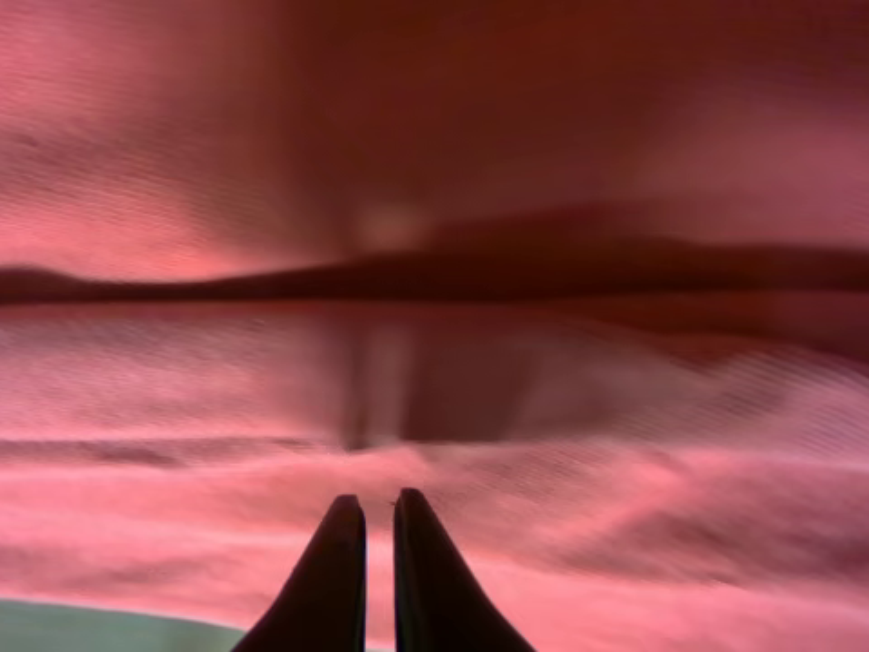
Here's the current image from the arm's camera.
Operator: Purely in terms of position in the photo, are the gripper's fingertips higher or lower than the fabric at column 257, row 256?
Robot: The gripper's fingertips are lower in the photo.
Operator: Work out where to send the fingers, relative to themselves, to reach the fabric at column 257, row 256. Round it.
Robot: 0.02 m to the left, 0.04 m up and 0.01 m forward in the gripper frame.
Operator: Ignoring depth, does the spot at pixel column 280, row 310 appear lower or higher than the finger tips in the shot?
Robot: In the shot, the spot at pixel column 280, row 310 appears higher than the finger tips.
